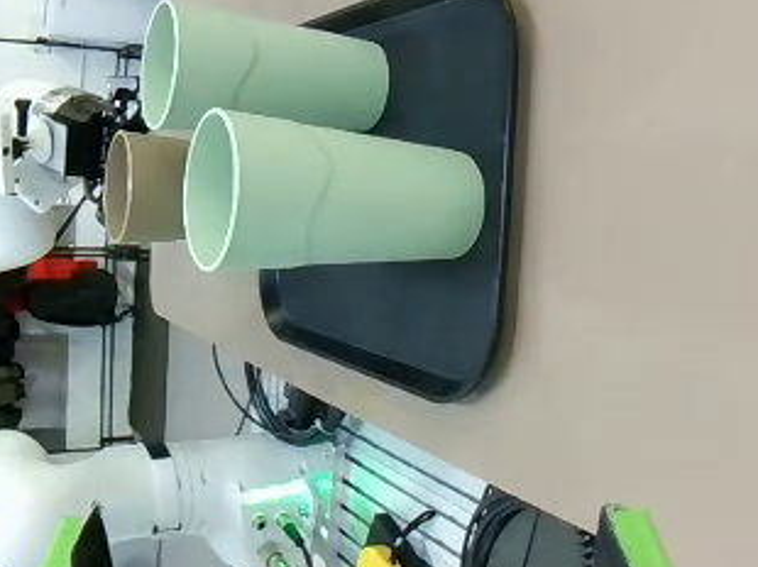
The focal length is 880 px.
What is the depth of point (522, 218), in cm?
48.1
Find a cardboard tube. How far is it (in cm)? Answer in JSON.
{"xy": [145, 164], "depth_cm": 61.9}
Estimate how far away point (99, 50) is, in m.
4.132
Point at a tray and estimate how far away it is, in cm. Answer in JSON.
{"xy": [416, 326], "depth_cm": 57.5}
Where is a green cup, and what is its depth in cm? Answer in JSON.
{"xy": [275, 191], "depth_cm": 43.9}
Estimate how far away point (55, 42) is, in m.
4.061
